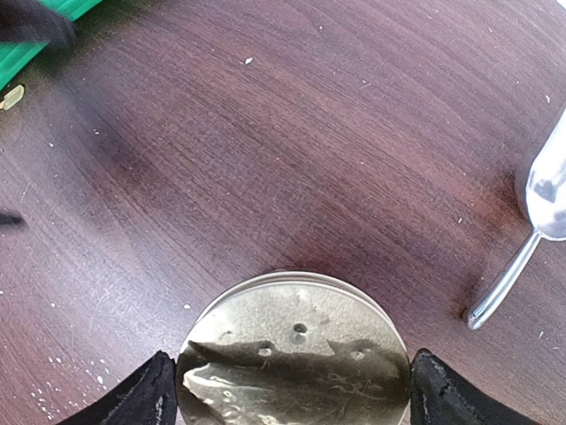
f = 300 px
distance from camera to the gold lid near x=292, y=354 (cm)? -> The depth is 8.7 cm.
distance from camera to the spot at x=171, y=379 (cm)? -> The depth is 8.8 cm.
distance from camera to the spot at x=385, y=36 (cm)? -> The depth is 17.0 cm.
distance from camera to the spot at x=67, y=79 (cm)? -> The depth is 18.1 cm.
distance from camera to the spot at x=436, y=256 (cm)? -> The depth is 15.2 cm.
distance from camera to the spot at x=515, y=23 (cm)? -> The depth is 16.9 cm.
